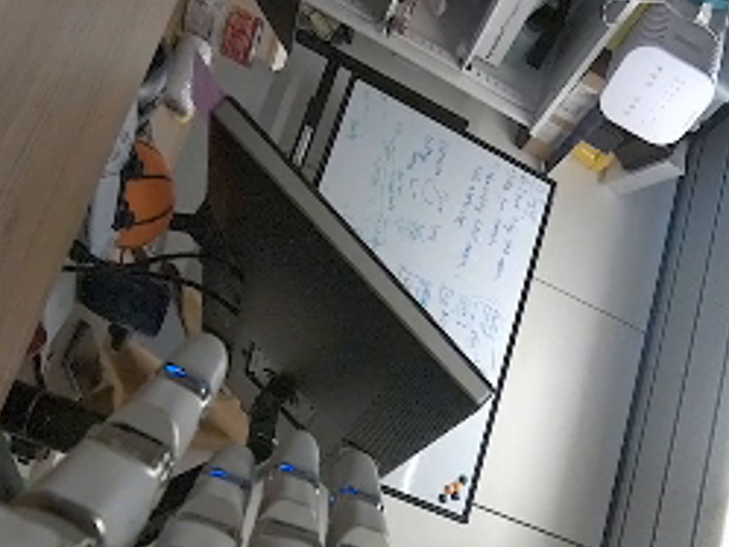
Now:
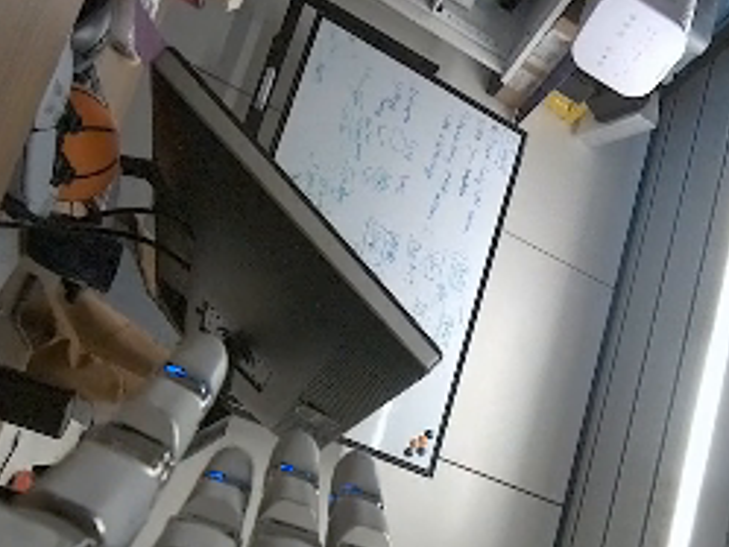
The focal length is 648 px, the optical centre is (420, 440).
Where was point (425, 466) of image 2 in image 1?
[461, 512]
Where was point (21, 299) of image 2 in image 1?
[72, 347]
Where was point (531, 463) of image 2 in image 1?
[567, 510]
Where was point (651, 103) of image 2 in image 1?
[679, 151]
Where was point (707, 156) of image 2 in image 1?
out of view
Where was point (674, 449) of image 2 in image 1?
[715, 492]
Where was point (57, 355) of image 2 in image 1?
[102, 400]
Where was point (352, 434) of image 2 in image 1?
[386, 479]
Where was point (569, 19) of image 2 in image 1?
[596, 72]
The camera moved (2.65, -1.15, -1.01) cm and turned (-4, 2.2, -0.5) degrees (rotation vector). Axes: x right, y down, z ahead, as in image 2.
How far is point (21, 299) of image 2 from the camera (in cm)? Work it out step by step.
In image 1: (72, 347)
Lens distortion: small, but non-square pixels can throw off triangulation
Depth by eye ≈ 94.4 cm
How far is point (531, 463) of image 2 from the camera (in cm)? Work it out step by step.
In image 1: (567, 510)
Lens distortion: small
With the camera's turn undone = (567, 510) rotated by (4, -2.2, 0.5) degrees = (540, 465)
Parallax in x = 540 - 531 = 9 px, too small to triangulate
Depth by eye ≈ 247.0 cm
